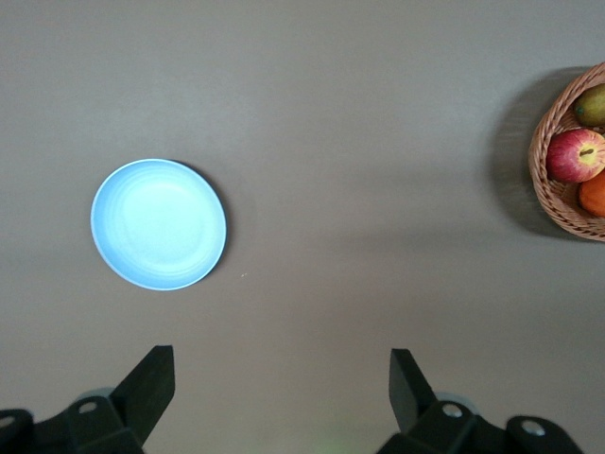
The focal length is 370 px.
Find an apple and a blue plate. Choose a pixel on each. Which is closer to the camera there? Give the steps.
Apple: at (577, 150), depth ≈ 47.3 cm
Blue plate: at (158, 224), depth ≈ 56.2 cm
Depths: 47.3 < 56.2
Closer to the camera: apple
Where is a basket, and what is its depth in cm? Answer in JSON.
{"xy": [558, 198], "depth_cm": 53.9}
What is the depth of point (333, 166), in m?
0.55
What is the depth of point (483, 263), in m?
0.58
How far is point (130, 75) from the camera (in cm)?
51.8
